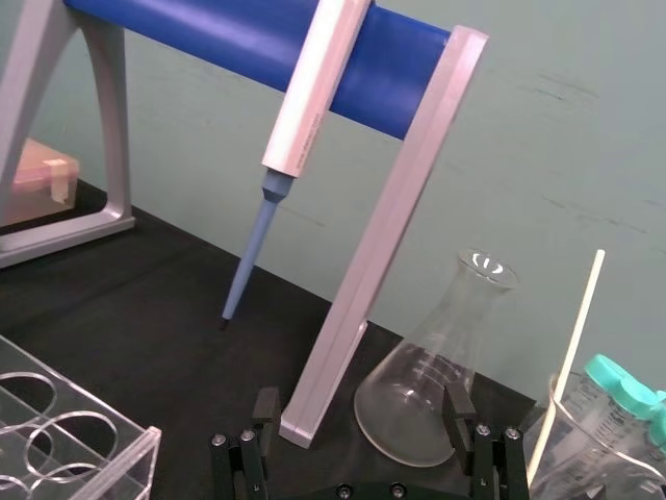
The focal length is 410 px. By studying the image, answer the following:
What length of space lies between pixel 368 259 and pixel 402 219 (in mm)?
32

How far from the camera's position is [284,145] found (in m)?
0.229

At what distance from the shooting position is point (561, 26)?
20.35 inches

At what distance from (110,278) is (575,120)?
0.586 m

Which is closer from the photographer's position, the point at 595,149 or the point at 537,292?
the point at 595,149

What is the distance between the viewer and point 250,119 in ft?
2.297

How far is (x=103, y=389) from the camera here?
0.266 meters

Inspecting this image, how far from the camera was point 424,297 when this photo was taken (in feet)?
2.253

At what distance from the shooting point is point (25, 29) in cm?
27.9

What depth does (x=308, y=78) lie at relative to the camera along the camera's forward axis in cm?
22.2

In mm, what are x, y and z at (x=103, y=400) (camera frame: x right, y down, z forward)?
(-149, 92, 259)

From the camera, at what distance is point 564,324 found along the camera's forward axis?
626mm

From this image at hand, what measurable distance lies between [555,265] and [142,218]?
569mm

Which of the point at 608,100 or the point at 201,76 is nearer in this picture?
the point at 608,100

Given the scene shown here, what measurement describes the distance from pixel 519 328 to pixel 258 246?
0.536 metres

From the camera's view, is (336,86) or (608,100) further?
(608,100)

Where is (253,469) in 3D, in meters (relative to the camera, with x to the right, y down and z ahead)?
(-0.029, 0.073, 0.141)

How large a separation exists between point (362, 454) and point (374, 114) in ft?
0.752

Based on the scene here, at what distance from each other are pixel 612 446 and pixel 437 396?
0.346 feet

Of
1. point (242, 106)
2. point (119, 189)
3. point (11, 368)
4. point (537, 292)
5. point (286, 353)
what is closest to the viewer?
point (11, 368)

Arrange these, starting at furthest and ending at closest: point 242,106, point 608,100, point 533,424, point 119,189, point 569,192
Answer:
point 242,106 > point 569,192 > point 608,100 > point 119,189 > point 533,424

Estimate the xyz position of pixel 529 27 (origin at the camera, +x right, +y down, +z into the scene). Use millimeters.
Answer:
(250, -298, 529)

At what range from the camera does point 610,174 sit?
0.547 metres
